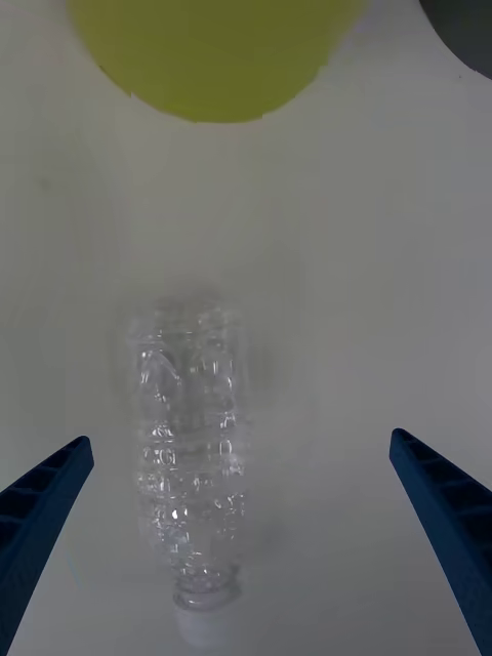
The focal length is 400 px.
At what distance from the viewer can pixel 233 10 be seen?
15.1 centimetres

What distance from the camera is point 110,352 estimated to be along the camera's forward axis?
0.730ft

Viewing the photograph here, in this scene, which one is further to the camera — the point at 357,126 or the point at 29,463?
the point at 357,126

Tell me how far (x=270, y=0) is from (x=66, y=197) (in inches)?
5.49

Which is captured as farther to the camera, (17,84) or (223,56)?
(17,84)

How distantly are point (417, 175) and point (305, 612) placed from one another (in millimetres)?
275

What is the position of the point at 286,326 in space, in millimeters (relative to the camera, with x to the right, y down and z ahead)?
(25, -2, 237)

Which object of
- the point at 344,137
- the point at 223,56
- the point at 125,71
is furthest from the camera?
the point at 344,137

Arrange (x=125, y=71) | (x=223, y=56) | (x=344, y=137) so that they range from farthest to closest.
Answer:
(x=344, y=137), (x=125, y=71), (x=223, y=56)

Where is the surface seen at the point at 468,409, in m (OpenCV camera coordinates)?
(0.142, 0.050, 0.253)

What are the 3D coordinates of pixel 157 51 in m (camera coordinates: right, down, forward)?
(-0.039, -0.125, 0.179)

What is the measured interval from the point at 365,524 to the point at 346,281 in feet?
0.482

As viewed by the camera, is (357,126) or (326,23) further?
(357,126)

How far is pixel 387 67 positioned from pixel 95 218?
0.675 ft

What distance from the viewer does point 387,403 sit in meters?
0.245

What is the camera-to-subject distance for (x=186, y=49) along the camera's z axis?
0.566 ft

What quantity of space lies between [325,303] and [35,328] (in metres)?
0.164

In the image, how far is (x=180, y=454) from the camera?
0.226 metres

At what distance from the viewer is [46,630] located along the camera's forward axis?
8.43 inches

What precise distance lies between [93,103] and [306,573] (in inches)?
11.71

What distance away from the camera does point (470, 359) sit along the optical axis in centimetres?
25.5

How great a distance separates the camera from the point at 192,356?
22.9 centimetres

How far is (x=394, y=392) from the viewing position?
0.808 feet
